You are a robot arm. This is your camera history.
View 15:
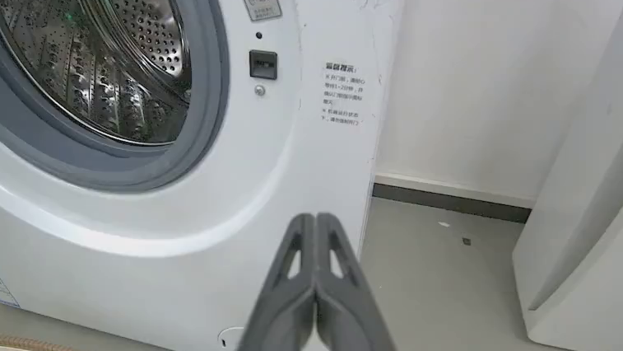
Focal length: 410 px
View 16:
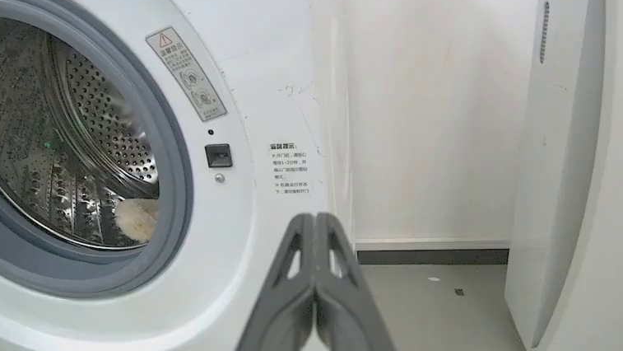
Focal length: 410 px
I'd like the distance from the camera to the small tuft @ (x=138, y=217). 0.535 m
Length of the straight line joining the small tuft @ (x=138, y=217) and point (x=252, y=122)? 0.289 m
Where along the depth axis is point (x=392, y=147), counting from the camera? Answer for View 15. 0.922 m
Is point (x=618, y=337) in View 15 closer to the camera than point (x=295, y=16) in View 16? no
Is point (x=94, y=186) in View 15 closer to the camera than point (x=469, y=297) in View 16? yes
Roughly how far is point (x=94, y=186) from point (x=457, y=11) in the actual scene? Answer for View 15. 0.658 m
